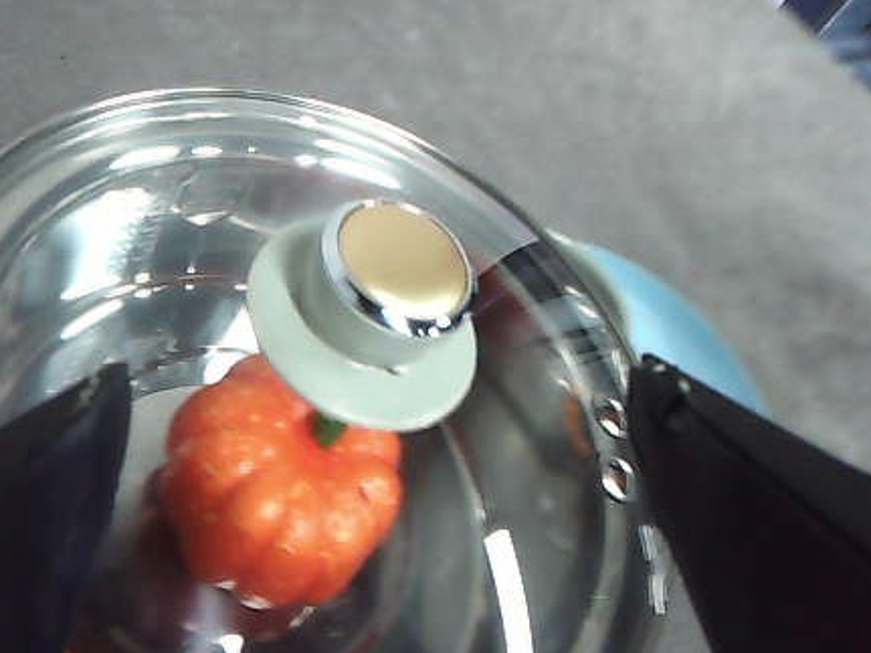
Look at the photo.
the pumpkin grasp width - 7.6 cm.
